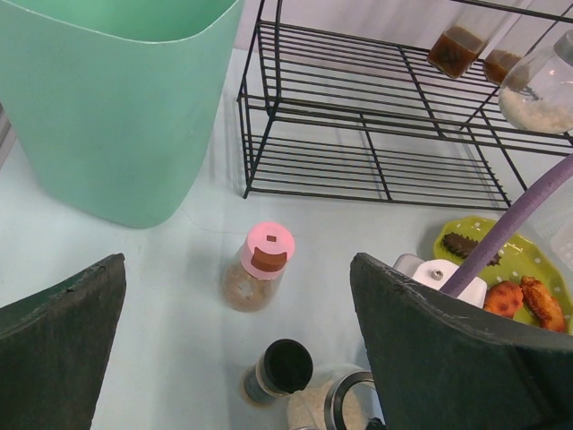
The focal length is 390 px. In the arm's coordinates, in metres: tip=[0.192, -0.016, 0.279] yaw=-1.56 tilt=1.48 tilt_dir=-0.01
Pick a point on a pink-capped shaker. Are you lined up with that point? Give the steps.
Pink-capped shaker: pixel (258, 269)
Spot straight below the gripper: (188, 394)
Error right in the image: about 0.052 m
Error up in the image: about 0.096 m
Image right, in the arm's axes = (cos(yaw), sin(yaw)) = (cos(-1.56), sin(-1.56)) = (0.011, -1.000)
Image up, in the arm's axes = (-sin(yaw), cos(yaw)) = (1.000, 0.011)
Move = error right * image right + error up * image up = 0.052 * (0.011, -1.000) + 0.096 * (1.000, 0.011) = (0.097, -0.051) m
New position = tip + move = (0.192, -0.016) + (0.097, -0.051) = (0.289, -0.067) m
Length of the move = sqrt(0.097^2 + (-0.051)^2) = 0.110 m
Lined up (within 0.02 m)? 0.110 >= 0.02, so no
